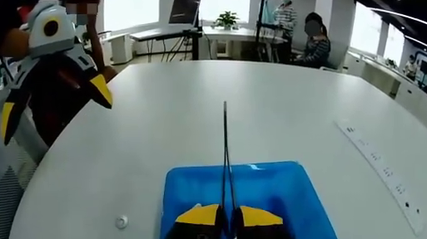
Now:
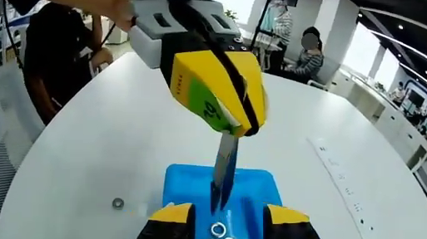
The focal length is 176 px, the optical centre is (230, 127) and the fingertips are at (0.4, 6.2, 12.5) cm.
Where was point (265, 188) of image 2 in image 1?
[298, 180]
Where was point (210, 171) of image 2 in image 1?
[220, 170]
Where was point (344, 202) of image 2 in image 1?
[384, 184]
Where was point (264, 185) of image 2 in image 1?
[295, 177]
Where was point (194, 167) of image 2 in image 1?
[200, 168]
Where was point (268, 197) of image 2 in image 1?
[302, 190]
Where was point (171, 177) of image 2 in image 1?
[172, 180]
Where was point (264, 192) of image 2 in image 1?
[297, 185]
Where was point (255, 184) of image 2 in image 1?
[286, 177]
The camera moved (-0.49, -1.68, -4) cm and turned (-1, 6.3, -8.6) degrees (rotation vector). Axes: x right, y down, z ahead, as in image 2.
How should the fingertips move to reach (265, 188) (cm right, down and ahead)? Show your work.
Same point in image 1: (298, 180)
Lens distortion: small
Without the rotation = (298, 180) rotated by (1, -6.3, 8.6) degrees = (268, 183)
Parallax in y = 183 - 188 = -5 px, too small to triangulate
Depth by eye ≈ 19.9 cm
Right of the camera ≈ 4.2 cm
Down from the camera ≈ 7.4 cm
From the fingertips = (right, down, depth) - fingertips = (4.2, 7.4, 19.9) - (0.4, 6.2, 12.5) = (3.8, 1.2, 7.4) cm
If I closed now, would that point be between the fingertips? no
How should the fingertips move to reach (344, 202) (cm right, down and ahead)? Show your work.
Same point in image 1: (384, 184)
Lens distortion: too large to triangulate
Depth by eye ≈ 25.5 cm
Right of the camera ≈ 21.1 cm
Down from the camera ≈ 14.0 cm
From the fingertips = (right, down, depth) - fingertips = (21.1, 14.0, 25.5) - (0.4, 6.2, 12.5) = (20.7, 7.8, 13.0) cm
If I closed now, would that point be between the fingertips? no
